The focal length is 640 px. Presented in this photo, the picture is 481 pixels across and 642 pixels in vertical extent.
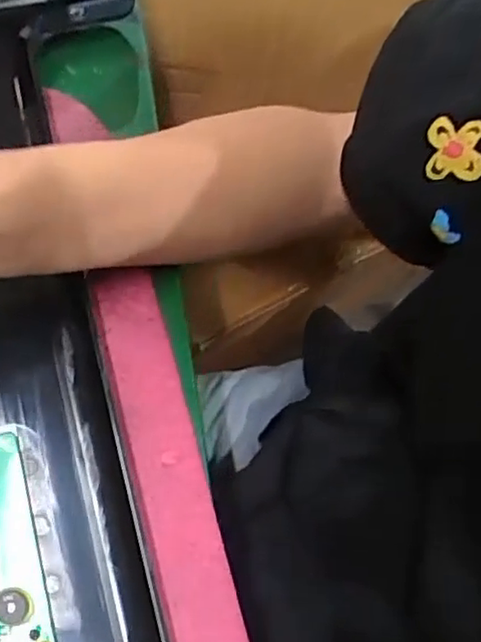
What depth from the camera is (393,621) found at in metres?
0.385

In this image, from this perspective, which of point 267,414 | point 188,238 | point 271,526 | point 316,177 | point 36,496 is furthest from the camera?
point 267,414

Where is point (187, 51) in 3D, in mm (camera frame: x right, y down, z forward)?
(-41, -181, 483)

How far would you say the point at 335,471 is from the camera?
1.448ft

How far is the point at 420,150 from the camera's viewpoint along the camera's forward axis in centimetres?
32.5

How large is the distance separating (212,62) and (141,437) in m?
0.296

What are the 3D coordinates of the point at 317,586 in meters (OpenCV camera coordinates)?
(0.052, 0.179, 0.418)

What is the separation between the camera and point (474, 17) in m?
0.341

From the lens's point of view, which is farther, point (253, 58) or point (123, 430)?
point (253, 58)

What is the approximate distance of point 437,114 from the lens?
318 millimetres

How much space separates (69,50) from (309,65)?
6.83 inches

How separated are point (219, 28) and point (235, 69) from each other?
0.030 meters

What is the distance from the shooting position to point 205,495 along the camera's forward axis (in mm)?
292

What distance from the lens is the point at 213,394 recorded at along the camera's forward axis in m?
0.581

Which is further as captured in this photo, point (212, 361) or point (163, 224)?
point (212, 361)

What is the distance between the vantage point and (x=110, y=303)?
1.062ft

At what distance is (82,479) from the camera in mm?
286

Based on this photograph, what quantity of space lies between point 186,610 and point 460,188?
0.227 metres

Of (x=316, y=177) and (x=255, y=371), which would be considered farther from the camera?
(x=255, y=371)

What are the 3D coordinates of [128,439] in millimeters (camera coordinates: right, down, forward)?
(-55, 58, 300)

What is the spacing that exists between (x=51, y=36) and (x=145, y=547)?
0.290 m

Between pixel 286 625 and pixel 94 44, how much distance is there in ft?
1.254

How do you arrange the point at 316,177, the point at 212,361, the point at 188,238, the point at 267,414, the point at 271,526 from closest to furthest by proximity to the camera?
the point at 188,238
the point at 316,177
the point at 271,526
the point at 267,414
the point at 212,361
